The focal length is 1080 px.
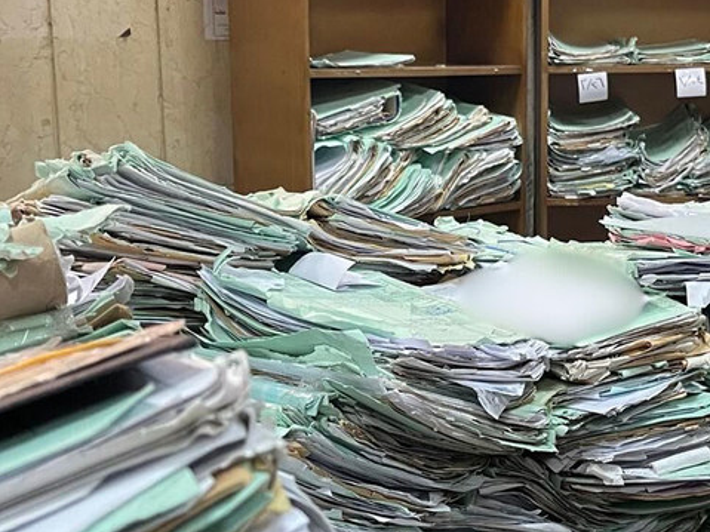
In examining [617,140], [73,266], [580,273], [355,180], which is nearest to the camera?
[73,266]

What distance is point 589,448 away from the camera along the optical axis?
4.48 ft

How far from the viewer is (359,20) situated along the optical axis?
323cm

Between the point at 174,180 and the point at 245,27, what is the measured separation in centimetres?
143

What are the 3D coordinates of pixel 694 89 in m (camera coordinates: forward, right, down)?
(3.28, 1.06, -0.55)

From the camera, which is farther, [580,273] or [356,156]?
[356,156]

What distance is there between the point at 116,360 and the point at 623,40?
3.12m

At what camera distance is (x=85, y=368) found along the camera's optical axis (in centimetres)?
53

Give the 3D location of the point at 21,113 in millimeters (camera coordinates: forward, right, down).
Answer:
(2798, -819, -381)

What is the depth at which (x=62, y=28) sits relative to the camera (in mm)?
2818

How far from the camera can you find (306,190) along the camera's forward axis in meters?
2.79

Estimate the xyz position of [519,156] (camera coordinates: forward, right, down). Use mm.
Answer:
(3186, 491, -327)

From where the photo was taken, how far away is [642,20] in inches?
143

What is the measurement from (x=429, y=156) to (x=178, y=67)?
715 millimetres

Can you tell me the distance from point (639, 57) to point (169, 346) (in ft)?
9.92

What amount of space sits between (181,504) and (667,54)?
3.14 meters

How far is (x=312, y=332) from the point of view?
1.36 m

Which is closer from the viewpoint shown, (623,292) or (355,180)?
(623,292)

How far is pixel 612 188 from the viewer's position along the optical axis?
10.8ft

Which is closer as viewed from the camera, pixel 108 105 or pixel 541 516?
pixel 541 516

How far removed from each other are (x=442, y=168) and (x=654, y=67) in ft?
2.72

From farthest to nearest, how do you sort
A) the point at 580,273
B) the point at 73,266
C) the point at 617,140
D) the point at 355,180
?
1. the point at 617,140
2. the point at 355,180
3. the point at 580,273
4. the point at 73,266

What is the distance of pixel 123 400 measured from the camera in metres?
0.53
